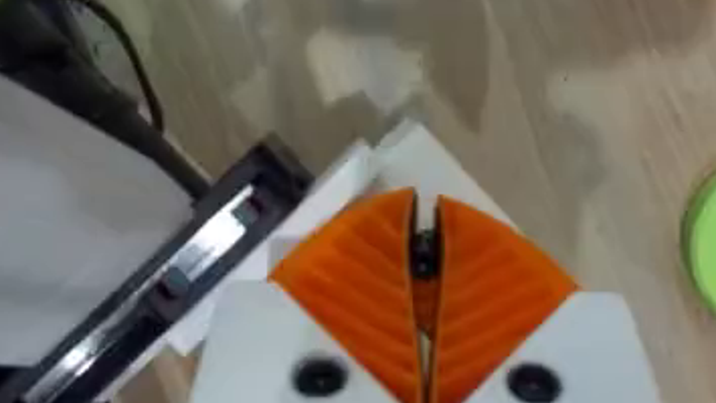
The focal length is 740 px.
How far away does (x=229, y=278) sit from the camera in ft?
0.627

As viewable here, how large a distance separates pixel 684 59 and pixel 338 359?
26.9 centimetres

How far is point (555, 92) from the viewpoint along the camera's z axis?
35.1 centimetres

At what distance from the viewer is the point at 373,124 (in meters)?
0.365

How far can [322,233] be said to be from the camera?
17.6 cm

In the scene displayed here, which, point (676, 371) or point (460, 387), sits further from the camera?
point (676, 371)

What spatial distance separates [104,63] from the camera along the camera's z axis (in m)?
0.369

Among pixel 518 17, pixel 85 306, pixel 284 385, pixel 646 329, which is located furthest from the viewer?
pixel 646 329

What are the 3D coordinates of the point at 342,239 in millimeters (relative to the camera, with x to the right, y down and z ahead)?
(-3, 9, 175)

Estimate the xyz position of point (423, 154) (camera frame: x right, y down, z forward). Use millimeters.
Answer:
(19, -13, 212)

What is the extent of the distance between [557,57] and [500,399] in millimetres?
249

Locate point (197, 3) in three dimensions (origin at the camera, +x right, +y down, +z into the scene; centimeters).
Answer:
(-7.8, -9.7, 36.2)

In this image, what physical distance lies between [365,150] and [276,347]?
0.062 meters

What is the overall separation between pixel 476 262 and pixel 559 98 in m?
0.204

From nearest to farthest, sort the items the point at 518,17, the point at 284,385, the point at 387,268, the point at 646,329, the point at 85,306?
1. the point at 284,385
2. the point at 387,268
3. the point at 85,306
4. the point at 518,17
5. the point at 646,329

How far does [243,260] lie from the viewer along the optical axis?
0.625 ft

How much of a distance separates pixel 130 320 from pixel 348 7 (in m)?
0.206

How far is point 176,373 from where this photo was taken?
41.7 cm

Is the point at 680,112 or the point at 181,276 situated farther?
the point at 680,112

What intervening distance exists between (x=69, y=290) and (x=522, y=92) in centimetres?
23.8

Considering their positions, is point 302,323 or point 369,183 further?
point 369,183

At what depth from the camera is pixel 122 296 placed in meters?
0.194

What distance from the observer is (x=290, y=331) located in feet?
0.494
